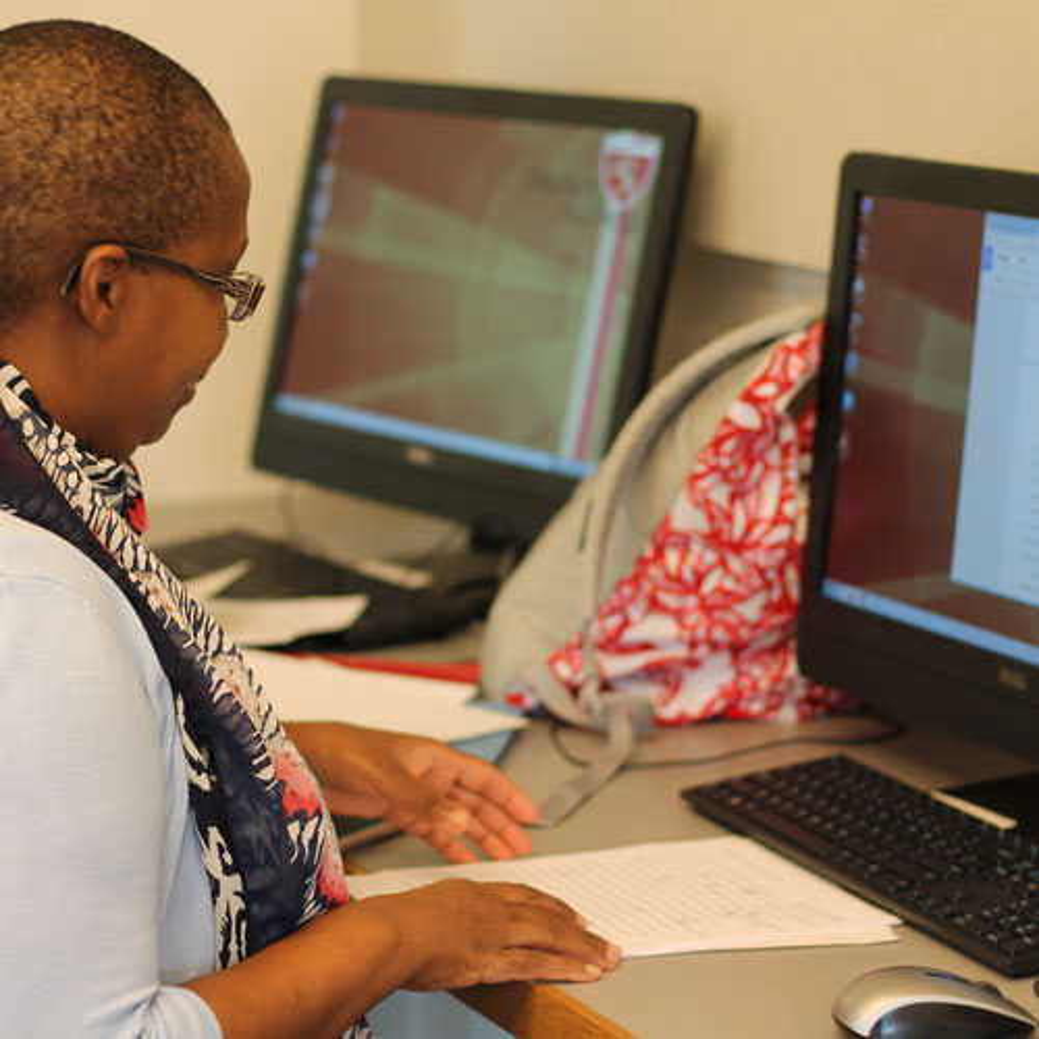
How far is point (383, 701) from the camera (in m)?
1.594
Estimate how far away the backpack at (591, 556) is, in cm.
159.0
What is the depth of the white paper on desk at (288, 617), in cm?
173.7
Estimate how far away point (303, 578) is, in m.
1.803
